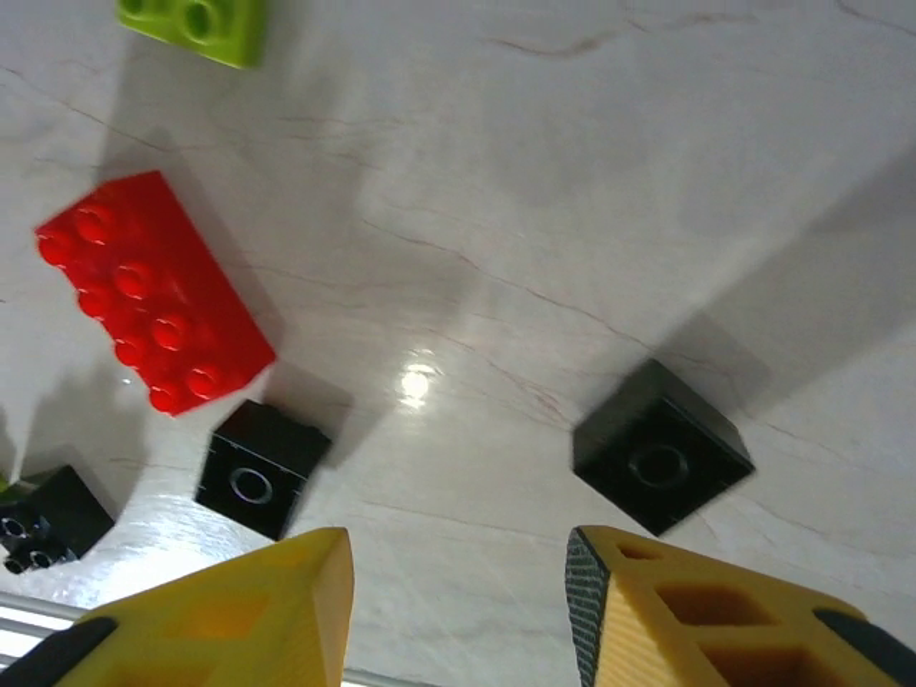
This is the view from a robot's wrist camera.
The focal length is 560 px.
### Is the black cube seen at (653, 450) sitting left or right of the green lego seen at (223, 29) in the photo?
right

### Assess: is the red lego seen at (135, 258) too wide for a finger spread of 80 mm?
no

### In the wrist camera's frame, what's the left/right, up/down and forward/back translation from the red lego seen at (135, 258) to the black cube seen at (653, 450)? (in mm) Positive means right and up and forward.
132, -48, -7

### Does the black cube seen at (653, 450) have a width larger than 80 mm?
no

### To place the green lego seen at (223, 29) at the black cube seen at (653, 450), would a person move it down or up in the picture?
down

